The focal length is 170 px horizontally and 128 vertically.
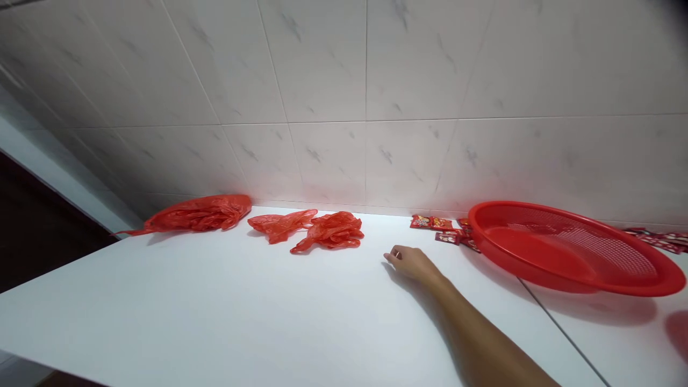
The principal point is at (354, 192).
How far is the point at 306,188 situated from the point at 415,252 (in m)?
0.500

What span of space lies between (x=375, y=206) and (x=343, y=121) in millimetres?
417

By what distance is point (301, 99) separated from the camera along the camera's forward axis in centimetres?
49.7

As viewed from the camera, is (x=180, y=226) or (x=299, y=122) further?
(x=180, y=226)

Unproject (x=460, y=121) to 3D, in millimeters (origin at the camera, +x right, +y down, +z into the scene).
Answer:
(285, -256, 458)

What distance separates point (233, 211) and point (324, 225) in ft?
1.286

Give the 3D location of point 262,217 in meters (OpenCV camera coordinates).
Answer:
(-0.329, 0.116, 0.601)

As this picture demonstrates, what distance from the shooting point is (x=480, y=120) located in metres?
0.452

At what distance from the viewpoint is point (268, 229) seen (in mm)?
567

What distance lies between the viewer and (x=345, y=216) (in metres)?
0.575

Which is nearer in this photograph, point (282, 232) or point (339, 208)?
point (282, 232)

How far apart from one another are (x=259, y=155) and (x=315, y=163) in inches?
8.85

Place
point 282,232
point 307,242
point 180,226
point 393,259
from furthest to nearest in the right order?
1. point 180,226
2. point 282,232
3. point 307,242
4. point 393,259

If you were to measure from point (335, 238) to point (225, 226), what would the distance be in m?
0.448

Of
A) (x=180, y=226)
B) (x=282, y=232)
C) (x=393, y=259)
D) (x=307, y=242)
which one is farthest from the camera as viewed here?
(x=180, y=226)

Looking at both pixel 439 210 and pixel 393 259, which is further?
pixel 439 210

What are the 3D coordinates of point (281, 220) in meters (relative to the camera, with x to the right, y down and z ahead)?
(-0.263, 0.128, 0.605)

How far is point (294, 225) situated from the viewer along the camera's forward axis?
592 mm

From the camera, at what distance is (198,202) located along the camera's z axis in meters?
0.687

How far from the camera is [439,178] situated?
22.59 inches

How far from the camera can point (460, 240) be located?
1.802ft

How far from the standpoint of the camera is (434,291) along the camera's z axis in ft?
1.063

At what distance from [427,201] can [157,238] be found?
3.226ft
